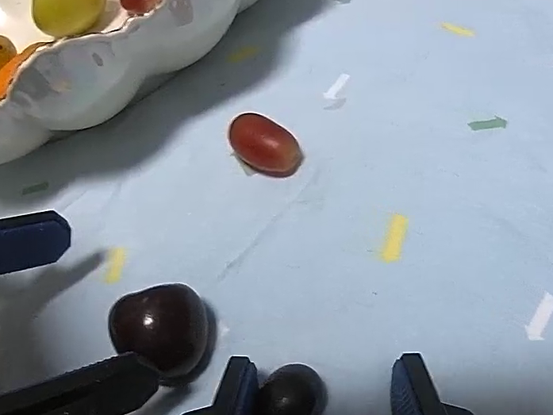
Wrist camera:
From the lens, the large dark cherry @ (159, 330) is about 12.4 cm away.
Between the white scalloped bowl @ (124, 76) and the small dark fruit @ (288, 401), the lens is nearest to the small dark fruit.
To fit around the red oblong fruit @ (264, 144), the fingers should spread 1.8 cm.
